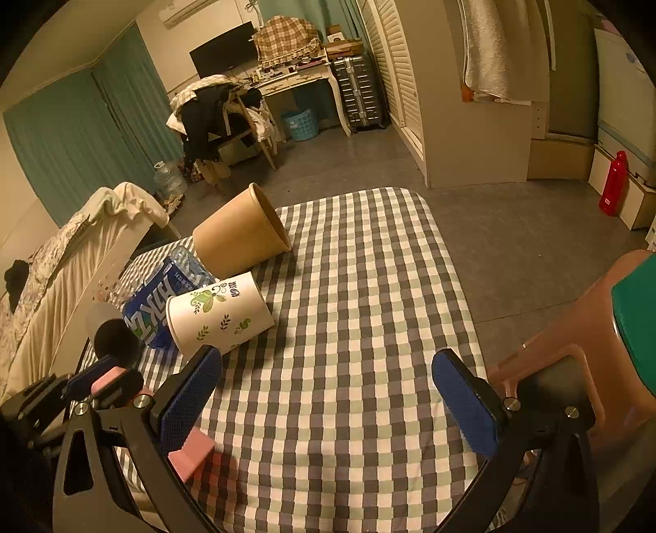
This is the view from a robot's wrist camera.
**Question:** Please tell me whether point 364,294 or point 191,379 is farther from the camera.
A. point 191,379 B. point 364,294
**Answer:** B

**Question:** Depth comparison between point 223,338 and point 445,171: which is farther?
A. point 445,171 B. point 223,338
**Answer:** A

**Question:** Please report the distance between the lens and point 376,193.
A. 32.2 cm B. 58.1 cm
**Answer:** A

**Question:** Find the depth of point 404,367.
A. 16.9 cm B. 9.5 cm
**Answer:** A

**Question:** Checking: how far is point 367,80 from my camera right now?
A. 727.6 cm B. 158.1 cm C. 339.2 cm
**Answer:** B

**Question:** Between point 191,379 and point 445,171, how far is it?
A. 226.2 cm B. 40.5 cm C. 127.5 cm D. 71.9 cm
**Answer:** C

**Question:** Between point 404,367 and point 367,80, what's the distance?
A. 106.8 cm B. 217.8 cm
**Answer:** B

